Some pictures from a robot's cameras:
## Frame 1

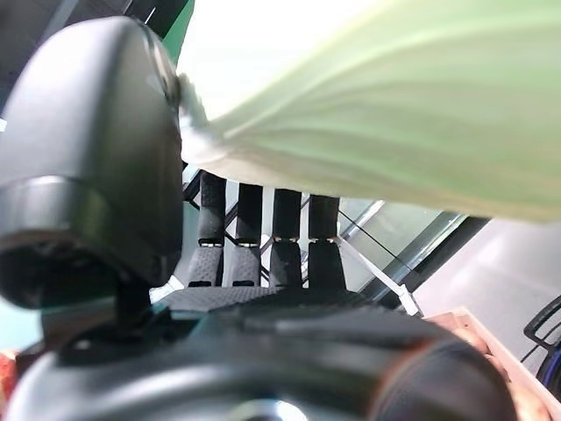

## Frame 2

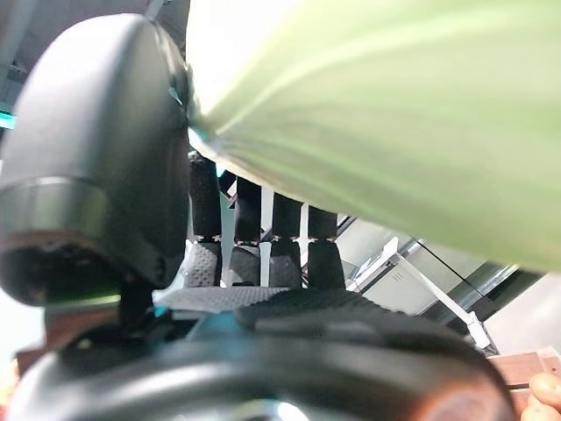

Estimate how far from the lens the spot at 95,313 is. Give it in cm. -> 4.9 centimetres
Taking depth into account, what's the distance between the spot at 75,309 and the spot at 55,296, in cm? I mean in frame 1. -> 0.5 centimetres
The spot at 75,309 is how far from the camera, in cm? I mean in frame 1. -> 5.0 centimetres
